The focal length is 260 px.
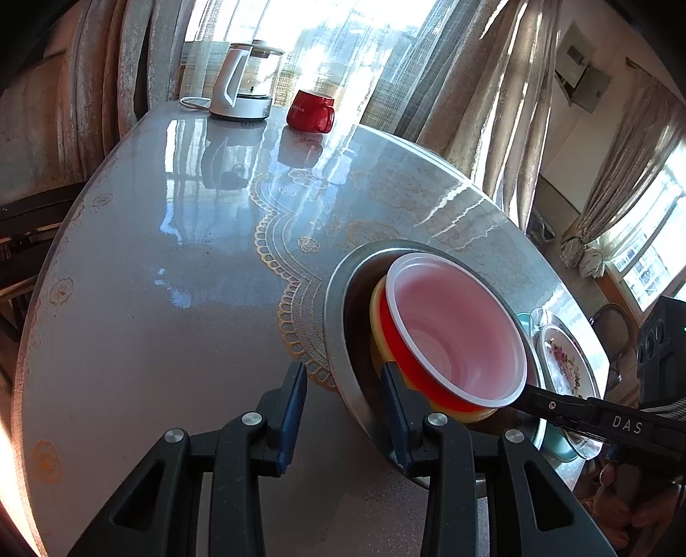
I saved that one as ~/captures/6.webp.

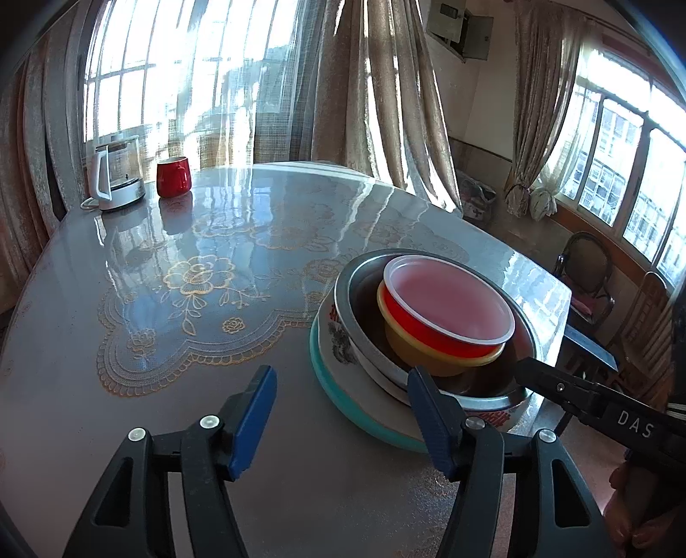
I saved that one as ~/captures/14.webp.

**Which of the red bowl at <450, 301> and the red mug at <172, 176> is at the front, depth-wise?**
Depth-wise, of the red bowl at <450, 301> and the red mug at <172, 176>, the nearer is the red bowl.

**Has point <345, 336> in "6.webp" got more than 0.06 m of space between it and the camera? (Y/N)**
Y

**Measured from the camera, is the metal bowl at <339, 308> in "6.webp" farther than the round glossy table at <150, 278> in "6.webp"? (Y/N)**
N

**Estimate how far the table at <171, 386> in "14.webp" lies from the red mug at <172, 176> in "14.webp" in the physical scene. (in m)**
The segment joining the red mug at <172, 176> in "14.webp" and the table at <171, 386> in "14.webp" has a length of 0.503 m.

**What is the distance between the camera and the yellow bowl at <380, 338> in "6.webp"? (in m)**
From where the picture was taken, the yellow bowl at <380, 338> in "6.webp" is about 0.125 m away.

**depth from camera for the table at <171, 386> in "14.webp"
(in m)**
Measured from the camera, the table at <171, 386> in "14.webp" is 0.172 m away.

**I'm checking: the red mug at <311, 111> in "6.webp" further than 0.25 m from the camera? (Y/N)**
Y

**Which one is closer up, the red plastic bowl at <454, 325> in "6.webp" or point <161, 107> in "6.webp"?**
Comparing the red plastic bowl at <454, 325> in "6.webp" and point <161, 107> in "6.webp", the smaller distance from the camera belongs to the red plastic bowl at <454, 325> in "6.webp".

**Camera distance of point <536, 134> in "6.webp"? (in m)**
Measured from the camera, point <536, 134> in "6.webp" is 0.915 m away.

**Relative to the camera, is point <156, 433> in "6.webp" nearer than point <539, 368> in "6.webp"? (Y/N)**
Y

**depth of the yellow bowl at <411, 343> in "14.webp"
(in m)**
The yellow bowl at <411, 343> in "14.webp" appears at a camera distance of 0.168 m.

